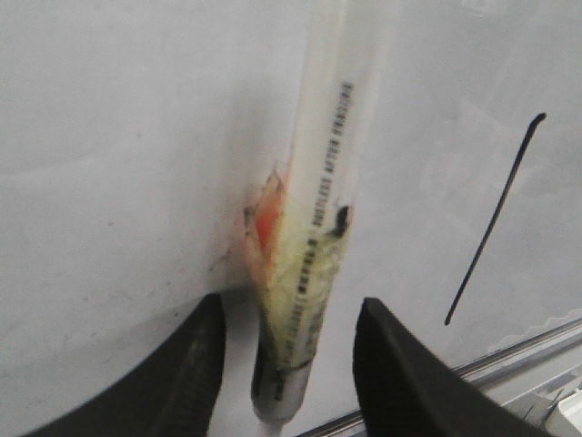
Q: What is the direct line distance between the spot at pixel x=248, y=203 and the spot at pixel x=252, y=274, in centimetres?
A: Approx. 1.8 cm
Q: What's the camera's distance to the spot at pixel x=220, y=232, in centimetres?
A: Approx. 11.4 cm
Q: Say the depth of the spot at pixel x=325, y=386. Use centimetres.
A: Approx. 17.4 cm
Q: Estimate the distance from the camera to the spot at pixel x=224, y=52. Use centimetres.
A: Approx. 9.2 cm
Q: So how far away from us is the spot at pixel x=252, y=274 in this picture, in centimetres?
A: Approx. 11.5 cm
